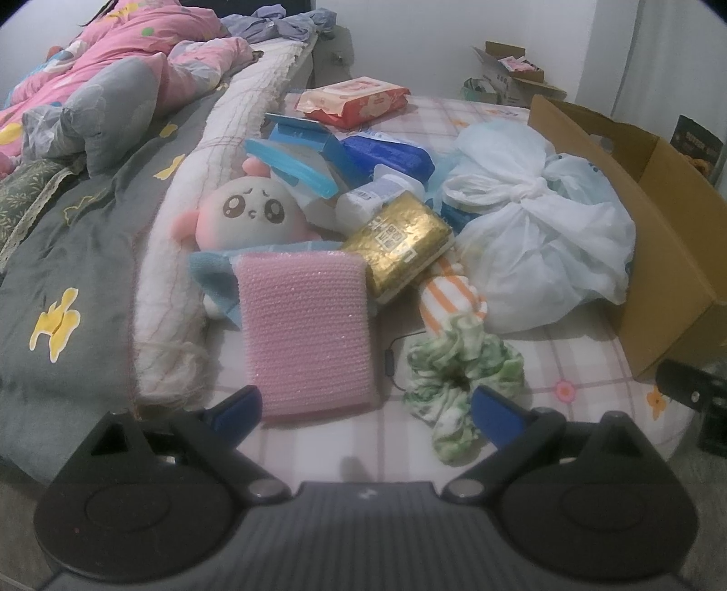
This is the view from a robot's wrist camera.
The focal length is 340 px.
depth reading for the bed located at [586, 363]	25.1 centimeters
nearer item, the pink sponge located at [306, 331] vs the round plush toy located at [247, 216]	the pink sponge
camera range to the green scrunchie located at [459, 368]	21.0 centimeters
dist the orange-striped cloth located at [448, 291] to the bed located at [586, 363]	14.5 centimeters
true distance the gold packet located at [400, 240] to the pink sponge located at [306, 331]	9.3 centimeters
